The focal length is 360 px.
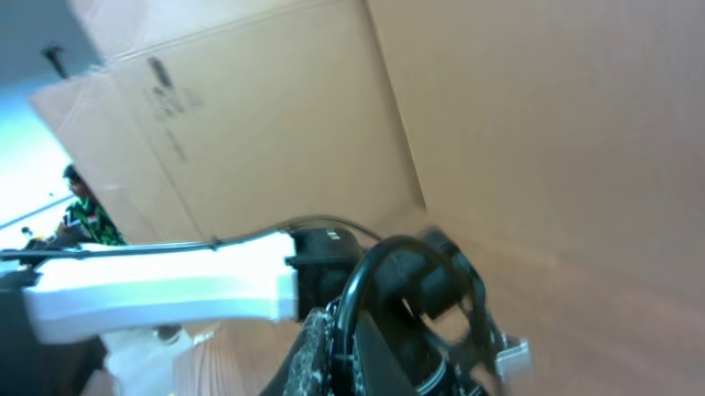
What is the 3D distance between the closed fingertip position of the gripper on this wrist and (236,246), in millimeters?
229

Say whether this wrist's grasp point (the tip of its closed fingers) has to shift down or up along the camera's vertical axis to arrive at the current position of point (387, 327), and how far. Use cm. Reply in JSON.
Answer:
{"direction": "down", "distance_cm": 7.8}

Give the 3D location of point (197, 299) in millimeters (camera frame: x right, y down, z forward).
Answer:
(-117, 80, 273)

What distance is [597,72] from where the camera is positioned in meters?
0.50

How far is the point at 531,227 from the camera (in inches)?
29.33

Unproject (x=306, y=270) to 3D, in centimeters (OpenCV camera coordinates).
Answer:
(-3.3, 5.7, 27.4)

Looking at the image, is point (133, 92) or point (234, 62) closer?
point (133, 92)

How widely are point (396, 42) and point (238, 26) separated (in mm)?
385

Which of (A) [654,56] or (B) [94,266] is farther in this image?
(A) [654,56]

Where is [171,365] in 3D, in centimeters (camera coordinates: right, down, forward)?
(-45.0, 42.9, 89.5)

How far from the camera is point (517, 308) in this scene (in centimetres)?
64.8

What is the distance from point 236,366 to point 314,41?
0.83 meters

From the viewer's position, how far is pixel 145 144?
816 millimetres

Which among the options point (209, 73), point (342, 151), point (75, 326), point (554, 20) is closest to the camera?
point (75, 326)

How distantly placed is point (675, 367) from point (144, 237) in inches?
39.23

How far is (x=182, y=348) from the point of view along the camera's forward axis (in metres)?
0.95

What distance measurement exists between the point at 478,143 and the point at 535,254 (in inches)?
10.41

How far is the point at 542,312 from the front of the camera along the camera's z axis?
618 millimetres

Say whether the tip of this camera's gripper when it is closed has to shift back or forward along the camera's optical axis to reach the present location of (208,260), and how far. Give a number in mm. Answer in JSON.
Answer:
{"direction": "forward", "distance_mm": 188}

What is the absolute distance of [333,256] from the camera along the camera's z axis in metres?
0.28

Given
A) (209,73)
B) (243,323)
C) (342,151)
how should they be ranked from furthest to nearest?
(342,151) > (243,323) > (209,73)

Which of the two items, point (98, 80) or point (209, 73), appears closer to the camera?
point (98, 80)

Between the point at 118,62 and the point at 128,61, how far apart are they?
19 millimetres

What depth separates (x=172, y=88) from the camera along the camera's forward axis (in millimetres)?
825

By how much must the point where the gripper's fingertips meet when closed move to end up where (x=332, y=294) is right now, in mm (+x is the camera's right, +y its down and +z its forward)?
(-14, 42, 185)

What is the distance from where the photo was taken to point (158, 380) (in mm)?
865

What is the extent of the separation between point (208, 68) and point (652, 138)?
867 millimetres
